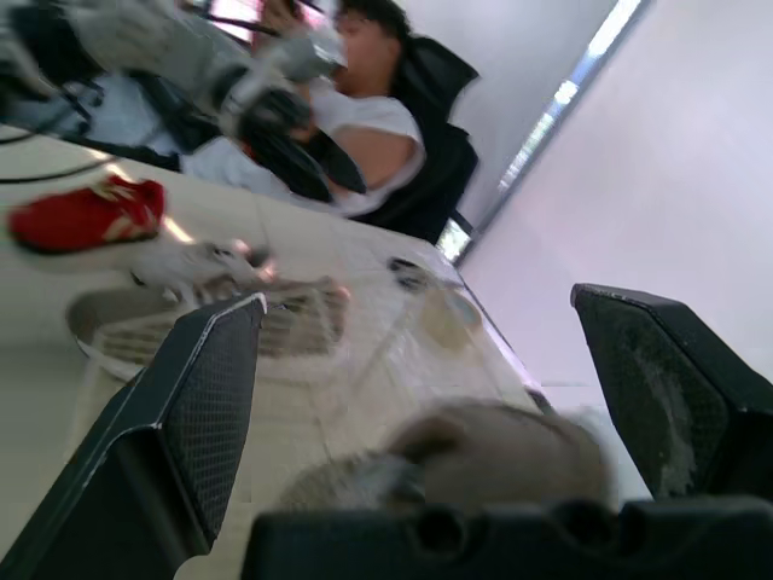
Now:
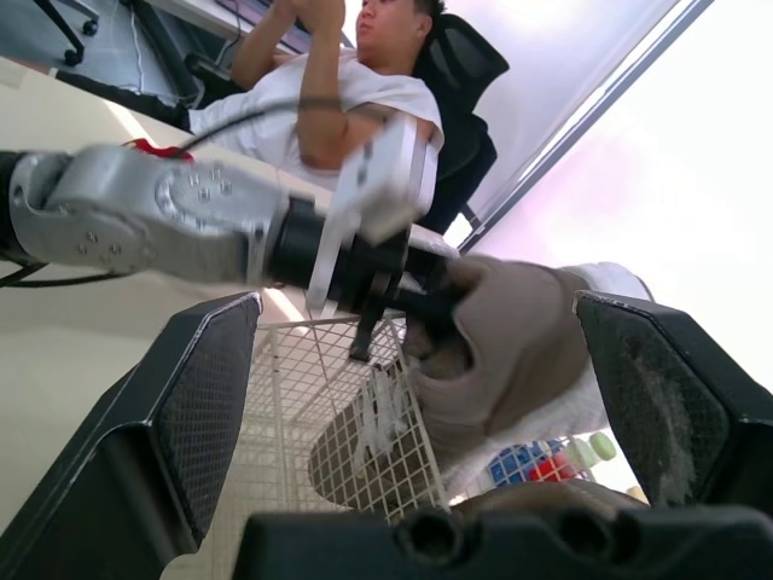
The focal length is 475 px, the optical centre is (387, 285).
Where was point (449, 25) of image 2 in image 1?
[421, 46]
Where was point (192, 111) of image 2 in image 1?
[184, 157]
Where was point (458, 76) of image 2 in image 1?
[433, 91]
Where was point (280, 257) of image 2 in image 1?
moved
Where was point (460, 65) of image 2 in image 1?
[432, 81]
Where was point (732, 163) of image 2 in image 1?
[706, 133]
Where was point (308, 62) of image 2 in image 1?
hidden
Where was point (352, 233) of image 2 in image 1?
moved
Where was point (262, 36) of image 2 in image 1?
hidden
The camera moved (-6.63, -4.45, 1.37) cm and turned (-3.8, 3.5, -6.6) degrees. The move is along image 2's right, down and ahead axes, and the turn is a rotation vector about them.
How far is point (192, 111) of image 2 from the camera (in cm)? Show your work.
In image 1: (184, 157)
Lens distortion: small
Corrected for the turn = (184, 157) rotated by (3.8, -3.5, 6.6) degrees = (163, 93)
Shift in x = 163 - 192 = -29 px
Pixels from centre = 163 - 387 = -224 px
Depth = (focal length × move right - pixels from centre × move ahead) / shift = (475 × (-6.63) - (-224) × 1.37) / (-29) = (-3149.25 - (-306.88)) / (-29) = -2842.37 / (-29) = 98.0 cm
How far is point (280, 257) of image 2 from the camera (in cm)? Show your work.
In image 1: it moved, so can't triangulate
Estimated depth ≈ 24.4 cm
